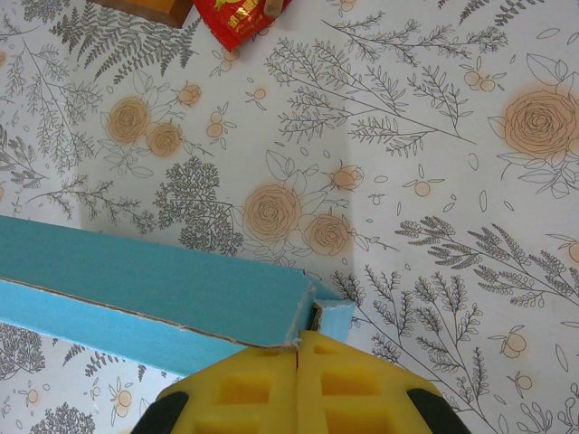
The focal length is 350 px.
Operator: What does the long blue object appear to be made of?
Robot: Cardboard
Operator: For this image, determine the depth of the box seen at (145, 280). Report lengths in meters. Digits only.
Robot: 0.099
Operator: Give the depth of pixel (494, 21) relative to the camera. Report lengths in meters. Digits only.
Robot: 0.223
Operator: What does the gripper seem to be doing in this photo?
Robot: Reaching for or gripping a box
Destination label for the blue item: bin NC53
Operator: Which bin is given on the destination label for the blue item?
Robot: Bin NC53
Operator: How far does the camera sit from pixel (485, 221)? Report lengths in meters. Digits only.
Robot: 0.206
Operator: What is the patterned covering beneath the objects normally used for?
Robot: It is normally used to cover and decorate a surface such as a table.
